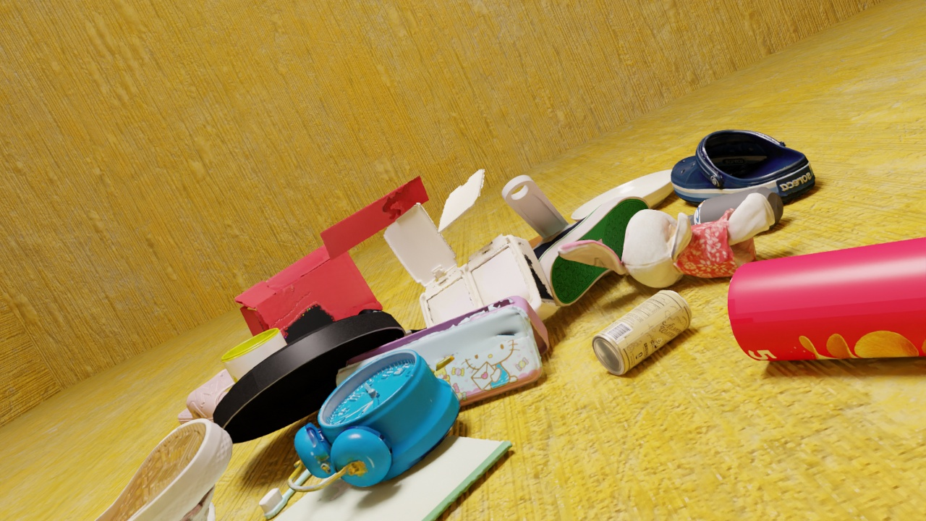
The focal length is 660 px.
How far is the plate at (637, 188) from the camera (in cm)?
107.8
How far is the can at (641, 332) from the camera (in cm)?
54.7
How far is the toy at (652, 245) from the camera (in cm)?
66.3
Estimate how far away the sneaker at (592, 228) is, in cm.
78.6
